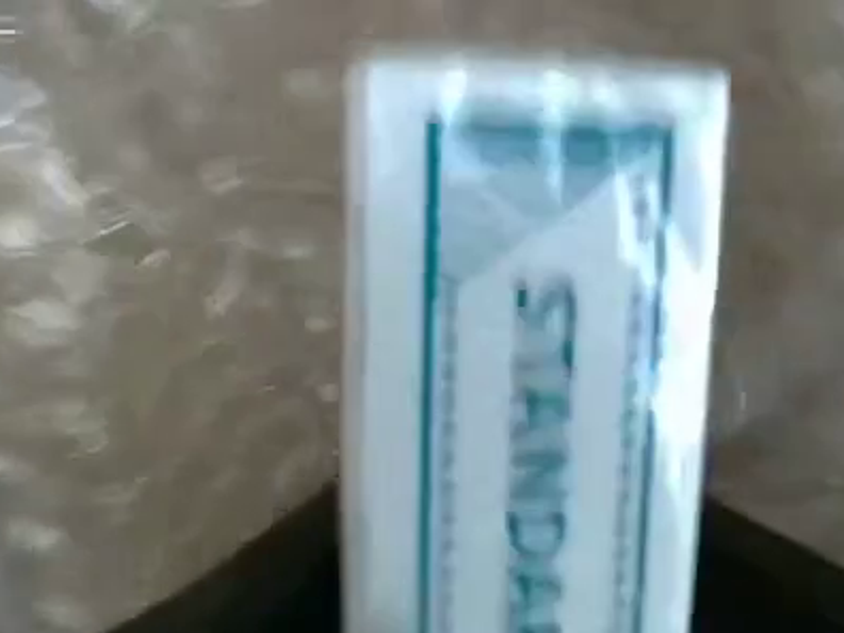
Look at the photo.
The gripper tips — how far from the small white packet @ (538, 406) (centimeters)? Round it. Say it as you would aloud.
Five centimetres
